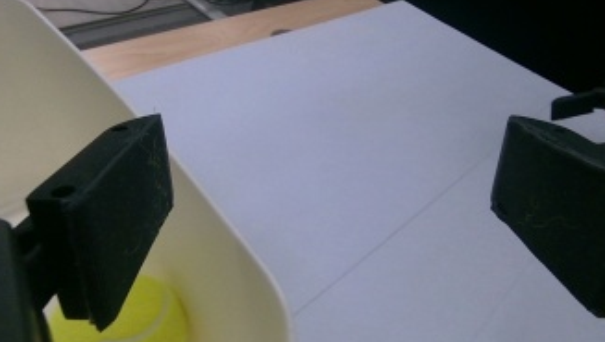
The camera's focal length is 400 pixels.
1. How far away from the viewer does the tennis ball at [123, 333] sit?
187 millimeters
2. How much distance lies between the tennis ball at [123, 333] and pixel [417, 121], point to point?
366 millimeters
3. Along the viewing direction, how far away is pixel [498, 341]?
280 millimeters
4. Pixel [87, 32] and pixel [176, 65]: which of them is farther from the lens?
pixel [87, 32]
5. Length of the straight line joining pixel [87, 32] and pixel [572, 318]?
1911 millimeters
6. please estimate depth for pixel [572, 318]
305 millimeters
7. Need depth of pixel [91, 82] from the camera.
182 millimeters
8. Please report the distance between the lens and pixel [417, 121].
453 millimeters
